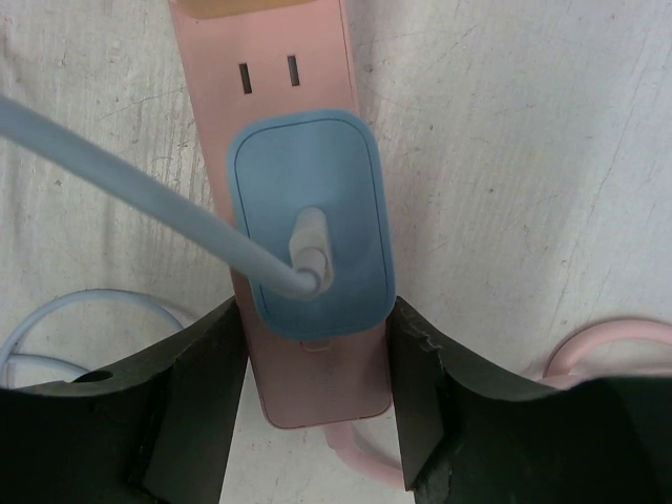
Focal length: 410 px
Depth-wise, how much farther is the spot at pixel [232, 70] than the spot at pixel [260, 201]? about 30 mm
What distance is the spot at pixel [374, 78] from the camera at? about 134 mm
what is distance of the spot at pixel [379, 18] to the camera about 129 mm
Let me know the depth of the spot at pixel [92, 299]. about 150 mm
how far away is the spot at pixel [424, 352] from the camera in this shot about 92 mm
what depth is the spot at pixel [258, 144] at about 72 mm
